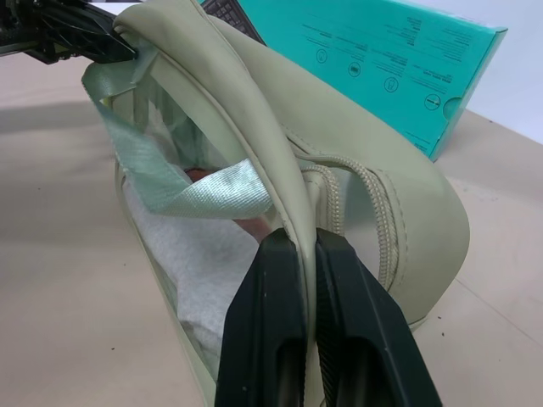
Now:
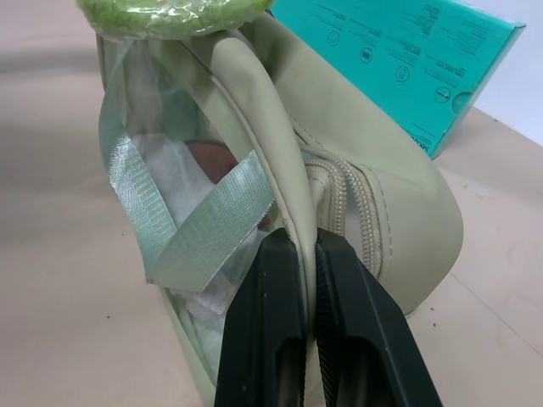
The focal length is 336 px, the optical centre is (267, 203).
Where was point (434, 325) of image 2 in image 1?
[443, 334]
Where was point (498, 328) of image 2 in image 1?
[509, 332]
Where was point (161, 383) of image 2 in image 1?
out of view
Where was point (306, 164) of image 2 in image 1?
moved
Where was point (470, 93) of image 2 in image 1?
[460, 98]
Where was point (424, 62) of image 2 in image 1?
[412, 71]
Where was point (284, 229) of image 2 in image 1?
on the gripper
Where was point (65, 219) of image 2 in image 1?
[69, 252]
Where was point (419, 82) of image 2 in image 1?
[409, 91]
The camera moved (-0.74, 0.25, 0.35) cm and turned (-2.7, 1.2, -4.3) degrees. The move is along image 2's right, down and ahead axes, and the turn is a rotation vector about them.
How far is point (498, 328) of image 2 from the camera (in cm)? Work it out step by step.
Same point in image 1: (509, 332)
Lens distortion: small
Without the rotation = (509, 332) rotated by (2.7, -1.2, 4.3) degrees = (485, 329)
Disparity in x = 485 - 498 = -13 px
Pixels from centre = 485 - 267 = 218 px
Depth = (focal length · move right - pixels from centre · move ahead) / disparity = (336 · (-0.74) - 218 · 0.35) / (-13) = (-248.64 - 76.3) / (-13) = -324.94 / (-13) = 25.0 cm
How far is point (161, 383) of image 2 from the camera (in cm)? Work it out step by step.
Same point in image 1: out of view, so can't triangulate
Depth by eye ≈ 17.8 cm
